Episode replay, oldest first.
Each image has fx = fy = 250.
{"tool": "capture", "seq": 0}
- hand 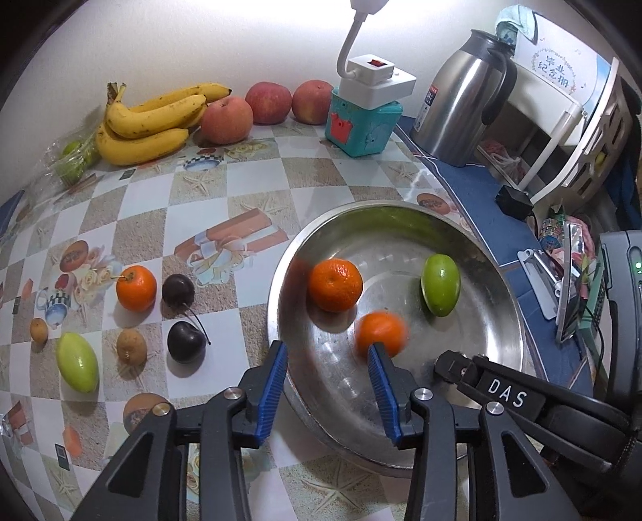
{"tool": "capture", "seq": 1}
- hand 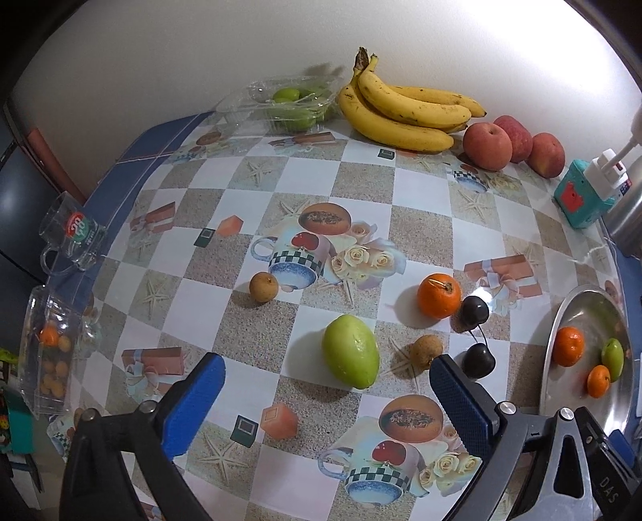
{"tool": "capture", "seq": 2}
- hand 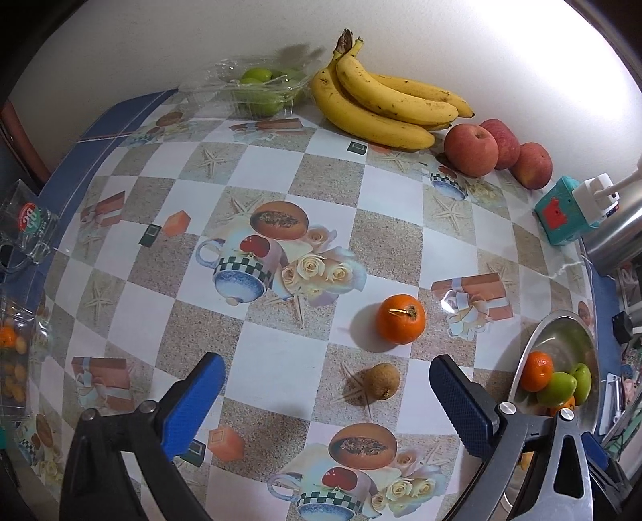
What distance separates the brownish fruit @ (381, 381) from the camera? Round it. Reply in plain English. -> About 15cm from the camera.
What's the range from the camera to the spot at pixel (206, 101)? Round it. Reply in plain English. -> 27cm from the camera.
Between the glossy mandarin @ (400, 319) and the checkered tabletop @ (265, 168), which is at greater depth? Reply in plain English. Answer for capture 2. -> The checkered tabletop, I'd say.
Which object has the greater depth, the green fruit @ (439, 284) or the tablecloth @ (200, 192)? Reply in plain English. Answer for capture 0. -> The tablecloth is more distant.
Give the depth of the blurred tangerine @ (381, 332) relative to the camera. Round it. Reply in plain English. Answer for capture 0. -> Roughly 15cm from the viewpoint.
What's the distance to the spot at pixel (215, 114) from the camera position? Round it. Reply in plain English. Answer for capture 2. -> It's 27cm away.
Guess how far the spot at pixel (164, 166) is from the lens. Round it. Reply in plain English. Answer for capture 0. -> Its depth is about 23cm.
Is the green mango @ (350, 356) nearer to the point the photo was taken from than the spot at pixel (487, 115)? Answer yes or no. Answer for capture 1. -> Yes
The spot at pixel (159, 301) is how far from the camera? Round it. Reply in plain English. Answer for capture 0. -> The depth is 17cm.
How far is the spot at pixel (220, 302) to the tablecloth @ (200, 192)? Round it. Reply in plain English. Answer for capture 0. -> Somewhere around 13cm.
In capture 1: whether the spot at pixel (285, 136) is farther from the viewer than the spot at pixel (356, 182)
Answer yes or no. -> Yes
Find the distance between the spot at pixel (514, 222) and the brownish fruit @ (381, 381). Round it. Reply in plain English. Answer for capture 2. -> It's about 26cm.
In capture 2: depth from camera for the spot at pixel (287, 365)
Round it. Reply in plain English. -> Roughly 17cm from the viewpoint.
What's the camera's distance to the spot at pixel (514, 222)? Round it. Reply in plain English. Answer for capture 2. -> Its depth is about 24cm.
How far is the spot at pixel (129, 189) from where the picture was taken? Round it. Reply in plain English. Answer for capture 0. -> I'd say 21cm.
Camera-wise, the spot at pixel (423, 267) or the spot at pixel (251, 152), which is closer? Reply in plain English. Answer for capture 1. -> The nearer one is the spot at pixel (423, 267).
